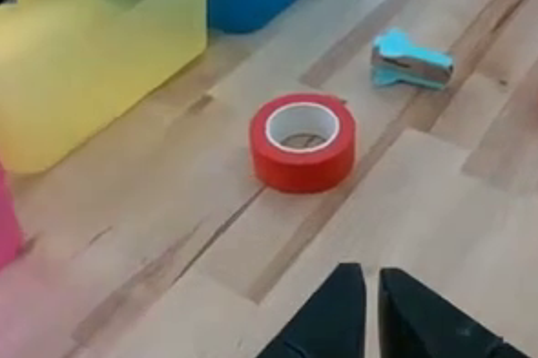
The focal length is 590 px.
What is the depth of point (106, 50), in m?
0.352
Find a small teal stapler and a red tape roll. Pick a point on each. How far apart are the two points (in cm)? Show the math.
Small teal stapler: pixel (413, 64), depth ≈ 39.4 cm
Red tape roll: pixel (307, 170), depth ≈ 32.8 cm
Gap in the image plane ≈ 10.1 cm
Depth gap = 39.4 − 32.8 = 6.6 cm
Total distance = √(gap in the image plane² + depth gap²) = √(10.1² + 6.6²) = 12.1 cm
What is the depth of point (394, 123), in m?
0.379
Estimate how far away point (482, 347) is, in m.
0.073
